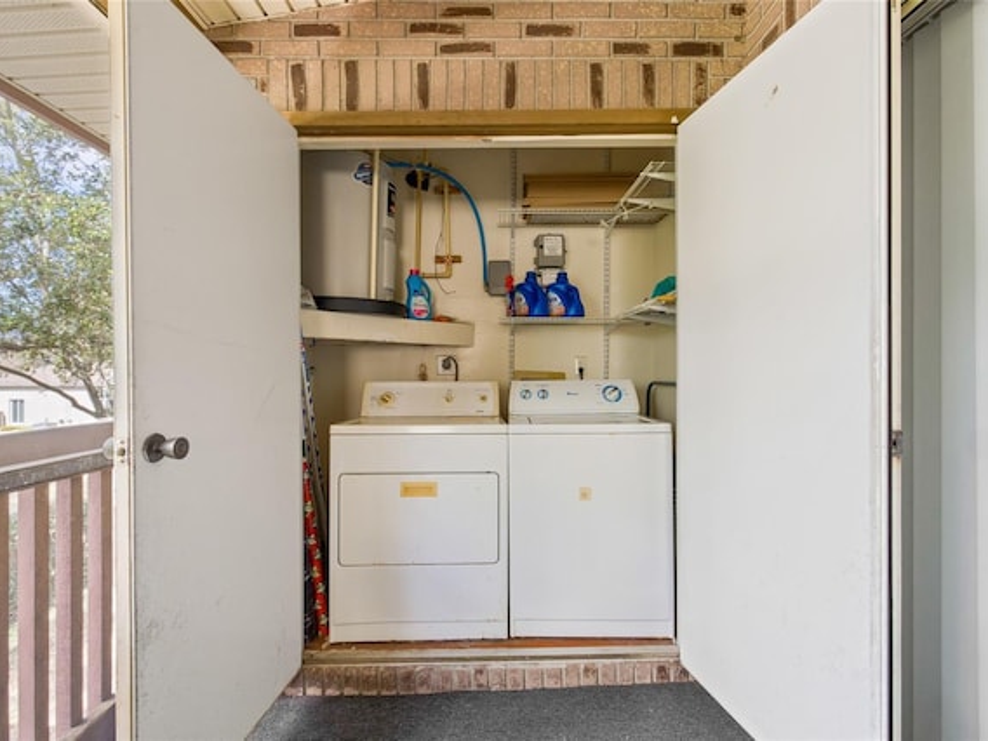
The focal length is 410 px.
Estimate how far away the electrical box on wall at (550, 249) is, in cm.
226.4
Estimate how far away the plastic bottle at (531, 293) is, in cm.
214.6
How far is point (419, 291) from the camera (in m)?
2.12
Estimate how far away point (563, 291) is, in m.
2.16
